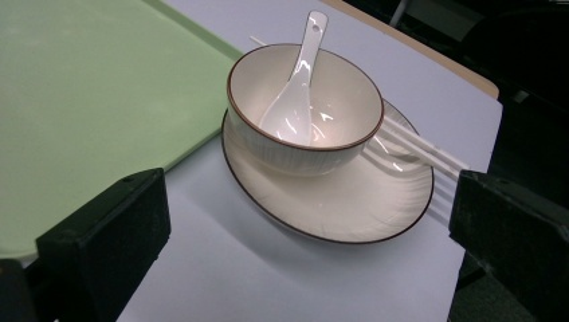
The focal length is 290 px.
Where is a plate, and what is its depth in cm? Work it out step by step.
Location: (358, 204)
Edges: (232, 172), (431, 195)
Apparent span = √((431 − 232)² + (195 − 172)²) = 200 px
Actual span ≈ 15.9 cm
Distance = focal length × actual span ÷ apparent span = 290 × 15.9 ÷ 200 = 23.1 cm
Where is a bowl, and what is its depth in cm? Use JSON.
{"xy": [346, 102], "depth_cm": 25.2}
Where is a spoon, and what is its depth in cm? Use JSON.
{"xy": [287, 118], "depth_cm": 24.1}
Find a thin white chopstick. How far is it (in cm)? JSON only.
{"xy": [434, 156], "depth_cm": 25.9}
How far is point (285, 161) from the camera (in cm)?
18.9
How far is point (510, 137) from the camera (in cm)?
76.1
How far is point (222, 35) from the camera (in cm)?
35.8
